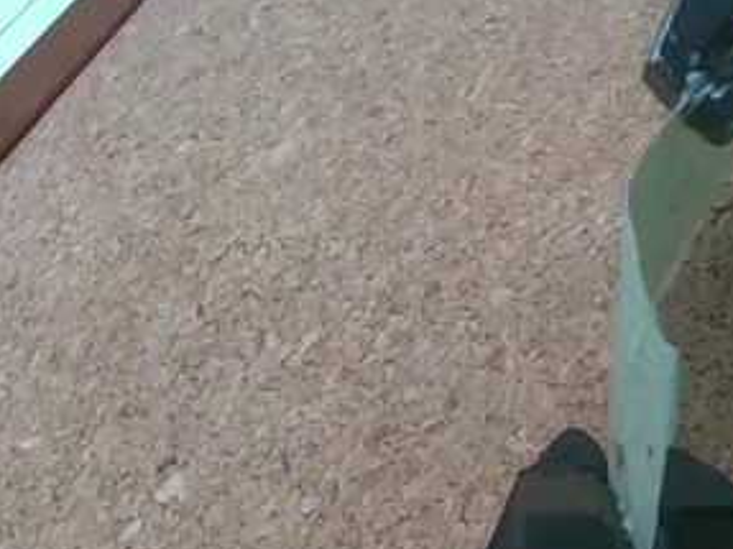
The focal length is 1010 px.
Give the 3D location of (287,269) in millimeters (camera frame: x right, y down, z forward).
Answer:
(-11, 0, 151)

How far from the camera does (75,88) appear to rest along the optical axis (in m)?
0.218

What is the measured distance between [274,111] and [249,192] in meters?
0.022

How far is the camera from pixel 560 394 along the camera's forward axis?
116 millimetres

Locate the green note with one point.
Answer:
(652, 294)

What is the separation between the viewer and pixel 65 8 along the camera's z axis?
25.6 centimetres

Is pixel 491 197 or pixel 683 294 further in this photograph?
pixel 491 197

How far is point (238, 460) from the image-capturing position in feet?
0.418

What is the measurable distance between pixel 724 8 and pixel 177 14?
0.173m

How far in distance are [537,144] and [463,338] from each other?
39 mm

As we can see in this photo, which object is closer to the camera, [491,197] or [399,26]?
[491,197]

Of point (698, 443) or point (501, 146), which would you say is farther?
point (501, 146)

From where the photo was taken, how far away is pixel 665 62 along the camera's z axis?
0.245 feet

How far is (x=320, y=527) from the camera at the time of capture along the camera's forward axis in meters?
0.115

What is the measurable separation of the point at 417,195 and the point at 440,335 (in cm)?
3.0

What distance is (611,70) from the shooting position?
159mm

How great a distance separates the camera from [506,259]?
0.136 m

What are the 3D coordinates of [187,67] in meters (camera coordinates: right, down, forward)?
(-0.034, -0.040, 0.208)
